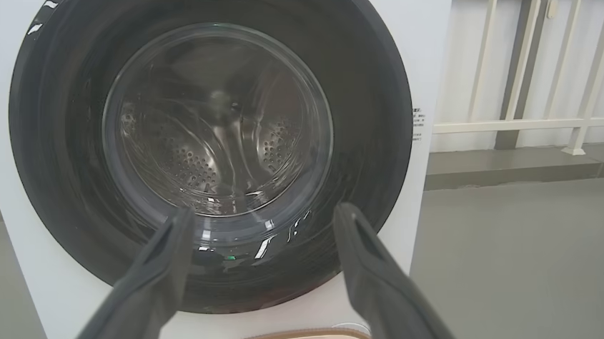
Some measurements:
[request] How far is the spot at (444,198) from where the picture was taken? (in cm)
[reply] 147.7 cm
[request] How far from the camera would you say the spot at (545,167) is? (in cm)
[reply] 163.8 cm
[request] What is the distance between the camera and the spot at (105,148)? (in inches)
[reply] 17.4 in
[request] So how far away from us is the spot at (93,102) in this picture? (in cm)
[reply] 40.3 cm
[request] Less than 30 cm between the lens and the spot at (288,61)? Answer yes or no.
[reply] no
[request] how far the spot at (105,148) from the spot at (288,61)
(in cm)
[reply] 26.7 cm
